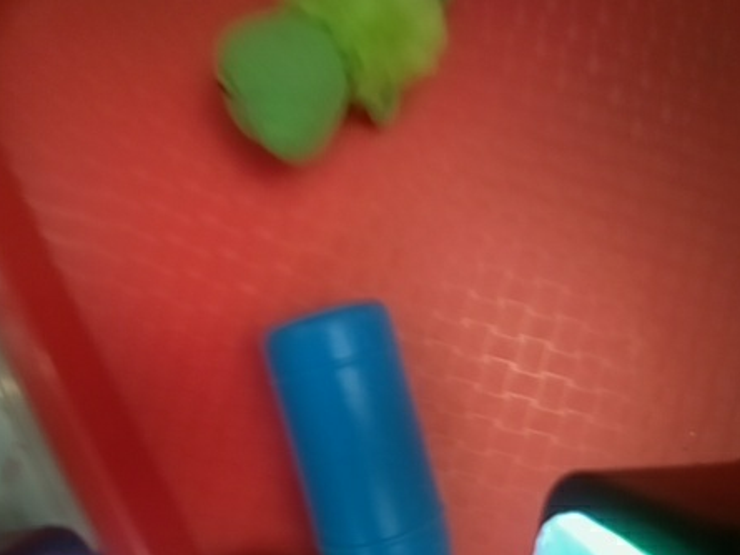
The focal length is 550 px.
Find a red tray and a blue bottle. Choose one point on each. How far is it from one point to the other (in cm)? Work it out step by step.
Red tray: at (611, 225), depth ≈ 15.4 cm
Blue bottle: at (338, 378), depth ≈ 12.4 cm
Gap in the image plane ≈ 8.9 cm
Depth gap = 15.4 - 12.4 = 3.0 cm
Total distance = sqrt(gap in the image plane^2 + depth gap^2) = sqrt(8.9^2 + 3.0^2) = 9.4 cm
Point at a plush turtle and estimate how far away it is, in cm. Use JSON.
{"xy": [356, 25], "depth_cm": 12.7}
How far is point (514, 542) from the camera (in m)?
0.149
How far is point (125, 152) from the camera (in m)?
0.158
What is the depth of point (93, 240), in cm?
15.7
